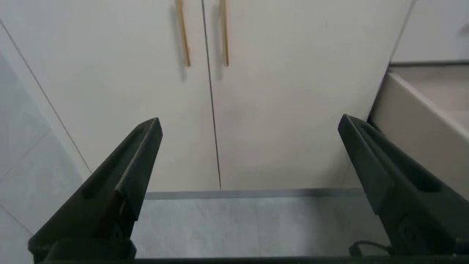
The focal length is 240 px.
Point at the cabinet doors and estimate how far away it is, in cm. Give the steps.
Position in the image: (278, 81)
Endpoints: (212, 94), (375, 94)
Size in the image = 375 - 212 = 163 px
True size ≈ 40.2 cm
Depth = focal length × true size / size in the image = 240 × 40.2 / 163 = 59.2 cm
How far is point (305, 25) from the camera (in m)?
0.488
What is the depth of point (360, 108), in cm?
61.9
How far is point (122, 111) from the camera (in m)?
0.606
